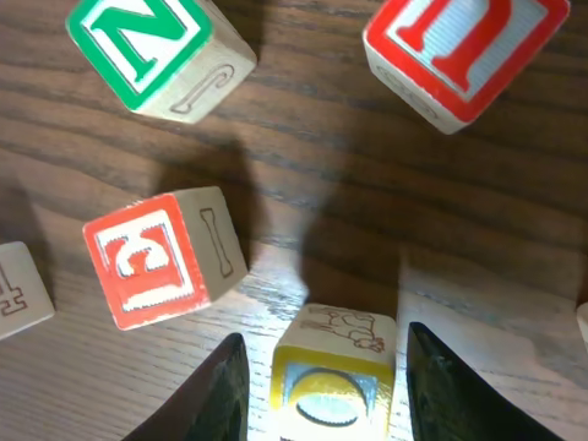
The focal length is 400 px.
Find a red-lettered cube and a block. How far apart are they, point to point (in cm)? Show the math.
Red-lettered cube: at (451, 48), depth ≈ 8.1 cm
Block: at (163, 244), depth ≈ 9.9 cm
Offset across the image ≈ 7.8 cm
Depth offset = 9.9 - 8.1 = 1.8 cm
Total distance = √(offset across the image² + depth offset²) = √(7.8² + 1.8²) = 8.0 cm
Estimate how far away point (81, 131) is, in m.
0.134
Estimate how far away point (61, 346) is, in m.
0.147
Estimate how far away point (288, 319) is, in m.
0.128
